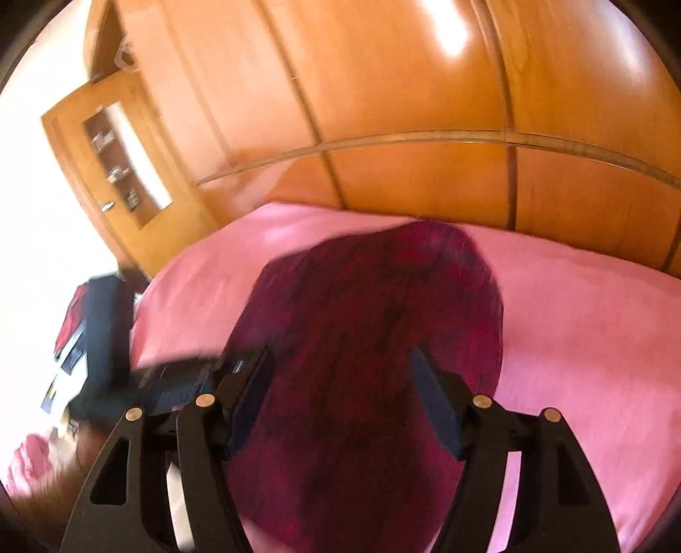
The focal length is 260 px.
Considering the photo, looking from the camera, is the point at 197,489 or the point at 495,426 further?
the point at 495,426

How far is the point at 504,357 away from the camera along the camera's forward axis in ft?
0.764

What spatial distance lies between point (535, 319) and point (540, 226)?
23.8cm

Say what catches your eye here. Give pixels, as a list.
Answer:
- glass pane (115,158)

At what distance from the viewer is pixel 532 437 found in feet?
0.189

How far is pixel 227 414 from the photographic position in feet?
0.230

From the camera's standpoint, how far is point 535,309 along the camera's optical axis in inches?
10.20

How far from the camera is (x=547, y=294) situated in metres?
0.265

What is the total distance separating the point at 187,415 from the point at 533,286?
38.0 centimetres

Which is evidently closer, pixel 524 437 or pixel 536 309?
pixel 524 437

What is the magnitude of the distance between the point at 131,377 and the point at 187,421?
0.103 metres

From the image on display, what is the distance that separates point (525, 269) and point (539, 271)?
0.025 m

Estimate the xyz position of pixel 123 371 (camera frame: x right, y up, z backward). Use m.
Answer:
(-0.136, -0.052, -0.116)

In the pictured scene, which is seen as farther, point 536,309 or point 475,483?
point 536,309

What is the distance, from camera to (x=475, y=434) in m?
0.063

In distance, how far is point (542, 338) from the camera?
22.6 cm

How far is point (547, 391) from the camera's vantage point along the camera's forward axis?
0.182 metres

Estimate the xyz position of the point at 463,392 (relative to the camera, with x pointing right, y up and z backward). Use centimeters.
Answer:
(4.4, -3.7, -8.2)
